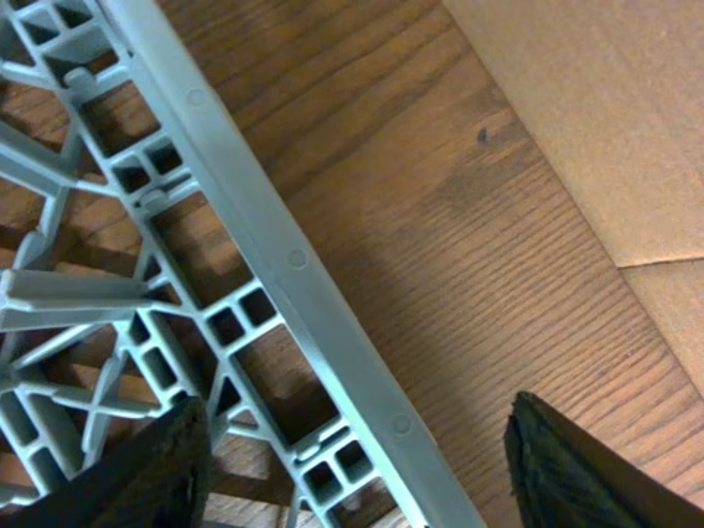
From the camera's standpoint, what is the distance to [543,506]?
0.263ft

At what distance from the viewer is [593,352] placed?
204 mm

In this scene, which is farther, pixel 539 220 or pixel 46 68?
pixel 539 220

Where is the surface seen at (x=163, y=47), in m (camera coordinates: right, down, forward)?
(-0.039, -0.044, 0.097)

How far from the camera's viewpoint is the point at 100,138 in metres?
0.18

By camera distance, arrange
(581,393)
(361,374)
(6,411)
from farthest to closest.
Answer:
(581,393), (6,411), (361,374)

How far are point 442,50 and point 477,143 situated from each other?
0.04 m

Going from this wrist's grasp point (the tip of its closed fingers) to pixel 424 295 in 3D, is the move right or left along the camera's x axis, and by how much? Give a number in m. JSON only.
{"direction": "right", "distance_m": 0.031}

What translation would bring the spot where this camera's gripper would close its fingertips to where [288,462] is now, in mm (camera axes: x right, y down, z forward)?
(-22, 37, 76)

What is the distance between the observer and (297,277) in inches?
3.74

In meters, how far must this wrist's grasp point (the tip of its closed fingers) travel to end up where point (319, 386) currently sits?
0.10

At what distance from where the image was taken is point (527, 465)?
84 millimetres

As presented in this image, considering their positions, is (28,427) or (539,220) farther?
(539,220)

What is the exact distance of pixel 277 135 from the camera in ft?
0.65

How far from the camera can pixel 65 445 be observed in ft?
0.55

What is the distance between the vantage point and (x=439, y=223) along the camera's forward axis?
20.2 centimetres

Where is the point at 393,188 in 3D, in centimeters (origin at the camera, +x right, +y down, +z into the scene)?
(1.8, -3.2, 20.2)

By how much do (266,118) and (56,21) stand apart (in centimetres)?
8.4

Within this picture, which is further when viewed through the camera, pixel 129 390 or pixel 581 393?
pixel 581 393

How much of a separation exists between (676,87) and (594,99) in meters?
0.03

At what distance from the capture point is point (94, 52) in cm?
18.4

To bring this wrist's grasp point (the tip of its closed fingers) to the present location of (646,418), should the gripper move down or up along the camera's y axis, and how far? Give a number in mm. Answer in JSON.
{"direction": "down", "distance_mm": 32}

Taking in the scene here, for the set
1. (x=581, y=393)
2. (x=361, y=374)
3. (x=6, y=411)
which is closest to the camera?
(x=361, y=374)

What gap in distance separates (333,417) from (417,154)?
0.373 ft

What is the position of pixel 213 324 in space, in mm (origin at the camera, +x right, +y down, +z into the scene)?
(-52, 23, 180)

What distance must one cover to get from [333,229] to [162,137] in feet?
0.24

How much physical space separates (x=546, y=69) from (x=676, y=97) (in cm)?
5.2
